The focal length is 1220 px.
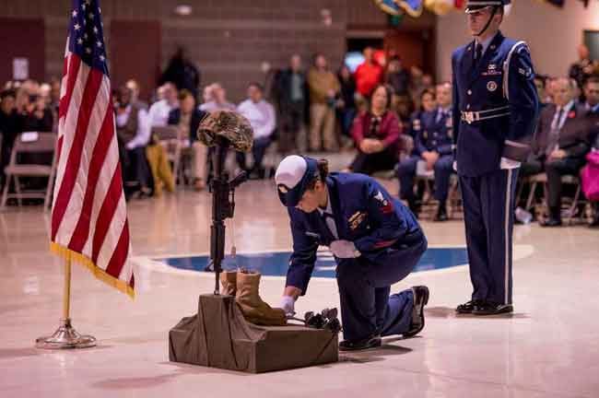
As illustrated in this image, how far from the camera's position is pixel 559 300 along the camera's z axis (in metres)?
7.48

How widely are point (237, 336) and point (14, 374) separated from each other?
3.40ft

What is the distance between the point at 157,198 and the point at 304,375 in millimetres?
10571

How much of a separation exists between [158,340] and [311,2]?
65.6 ft

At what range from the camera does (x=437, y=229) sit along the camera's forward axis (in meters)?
11.8

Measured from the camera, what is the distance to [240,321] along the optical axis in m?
5.41

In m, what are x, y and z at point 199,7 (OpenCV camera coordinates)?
(-2.04, -3.90, 24.86)

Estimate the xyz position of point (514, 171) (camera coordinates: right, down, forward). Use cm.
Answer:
(127, -16, 717)

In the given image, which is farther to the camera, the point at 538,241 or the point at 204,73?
the point at 204,73

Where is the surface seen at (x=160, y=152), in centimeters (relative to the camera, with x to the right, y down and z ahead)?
(-185, -62, 1622)

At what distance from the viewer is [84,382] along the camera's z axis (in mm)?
5324

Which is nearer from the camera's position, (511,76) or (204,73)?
(511,76)

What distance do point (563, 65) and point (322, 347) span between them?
16202 mm

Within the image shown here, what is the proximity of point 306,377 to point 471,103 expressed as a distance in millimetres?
2480

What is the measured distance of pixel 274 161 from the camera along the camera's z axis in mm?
20797

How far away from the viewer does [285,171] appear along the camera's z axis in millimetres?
5457

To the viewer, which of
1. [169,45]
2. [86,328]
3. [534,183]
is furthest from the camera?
[169,45]

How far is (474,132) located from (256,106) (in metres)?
11.8

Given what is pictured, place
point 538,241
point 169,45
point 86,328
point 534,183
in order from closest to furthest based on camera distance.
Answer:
1. point 86,328
2. point 538,241
3. point 534,183
4. point 169,45

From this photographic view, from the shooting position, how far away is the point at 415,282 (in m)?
8.38

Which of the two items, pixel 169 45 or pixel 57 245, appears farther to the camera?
pixel 169 45

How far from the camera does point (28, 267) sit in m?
9.26

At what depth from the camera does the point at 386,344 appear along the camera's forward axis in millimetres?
6172
